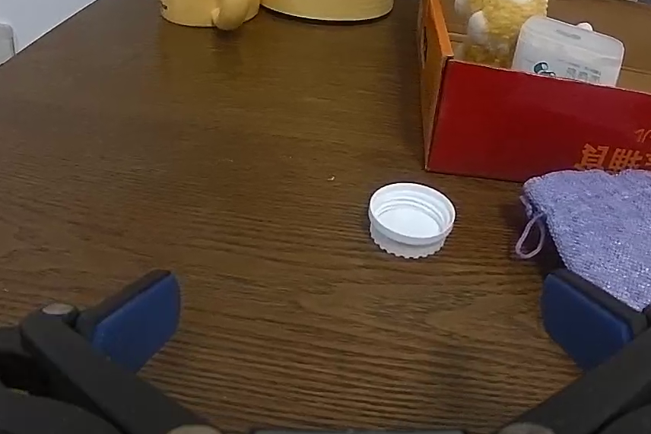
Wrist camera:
> Turn the image a quarter turn counterclockwise. Which of the yellow plush toy or the wide white cap located at column 410, row 215 would then be further left?
the yellow plush toy
> If you read the image row by row starting at the bottom edge, which of the wide white cap located at column 410, row 215 or the yellow plush toy comes up first?
the wide white cap
> If the image were rotated a full 360 degrees, which side would the yellow plush toy be on, left or right?
right
